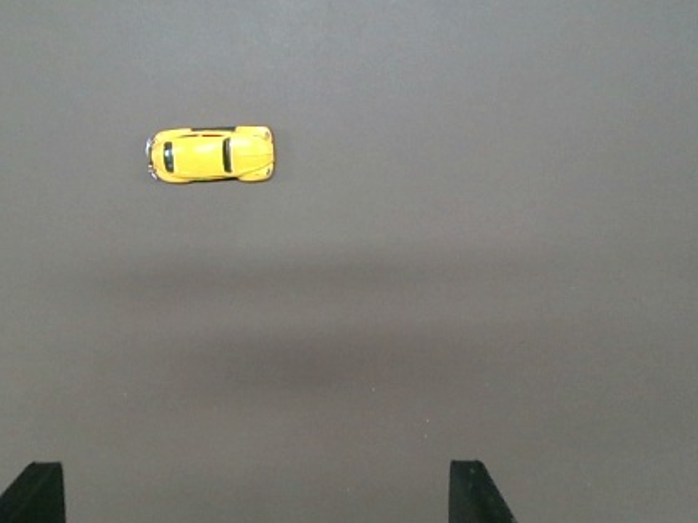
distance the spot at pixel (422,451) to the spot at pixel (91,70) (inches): 18.5
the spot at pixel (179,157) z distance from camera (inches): 21.3
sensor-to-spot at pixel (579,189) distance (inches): 23.7
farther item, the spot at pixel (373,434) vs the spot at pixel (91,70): spot at pixel (373,434)
